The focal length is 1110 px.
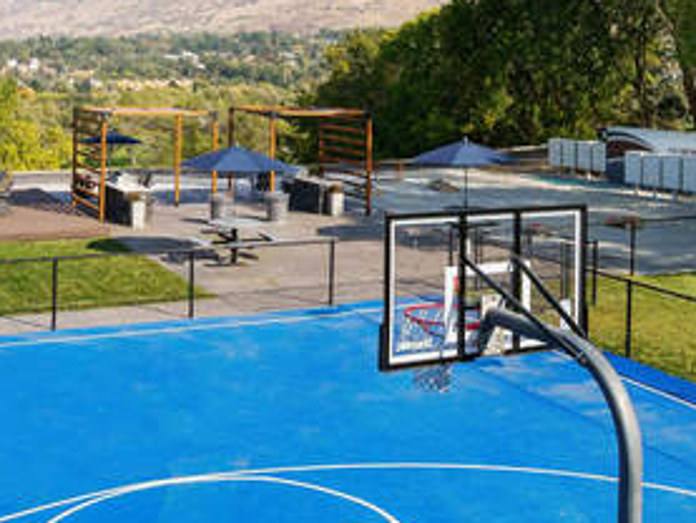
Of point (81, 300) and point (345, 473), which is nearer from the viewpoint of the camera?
point (345, 473)

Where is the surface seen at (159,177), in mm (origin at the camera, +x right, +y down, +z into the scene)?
(-8182, -3647, 47790)

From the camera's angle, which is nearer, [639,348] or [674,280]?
[639,348]

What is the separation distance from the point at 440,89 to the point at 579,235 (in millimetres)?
53824

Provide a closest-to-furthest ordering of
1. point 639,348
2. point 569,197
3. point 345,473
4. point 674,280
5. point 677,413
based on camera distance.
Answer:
1. point 345,473
2. point 677,413
3. point 639,348
4. point 674,280
5. point 569,197

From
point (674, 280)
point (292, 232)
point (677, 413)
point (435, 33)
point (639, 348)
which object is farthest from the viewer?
point (435, 33)

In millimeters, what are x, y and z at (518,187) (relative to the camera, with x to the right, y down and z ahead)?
(6729, -2948, 44644)

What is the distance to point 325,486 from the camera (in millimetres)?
13960

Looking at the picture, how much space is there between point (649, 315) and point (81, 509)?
14433mm

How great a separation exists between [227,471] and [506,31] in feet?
162

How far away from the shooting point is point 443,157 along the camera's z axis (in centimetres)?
3492

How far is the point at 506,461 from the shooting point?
14992mm

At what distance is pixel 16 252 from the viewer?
28.4m

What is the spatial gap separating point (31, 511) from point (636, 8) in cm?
4558

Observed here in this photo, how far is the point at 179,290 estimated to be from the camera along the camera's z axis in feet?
81.8

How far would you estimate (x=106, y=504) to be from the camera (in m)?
13.2

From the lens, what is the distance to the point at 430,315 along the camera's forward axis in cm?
1195

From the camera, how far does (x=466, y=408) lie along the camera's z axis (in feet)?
56.8

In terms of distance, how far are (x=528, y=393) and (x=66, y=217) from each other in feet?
68.4

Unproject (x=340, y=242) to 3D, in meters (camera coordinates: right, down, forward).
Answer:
(-0.23, -0.53, 31.22)

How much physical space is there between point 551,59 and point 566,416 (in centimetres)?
4401

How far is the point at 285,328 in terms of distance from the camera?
2207cm

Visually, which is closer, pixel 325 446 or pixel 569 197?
pixel 325 446
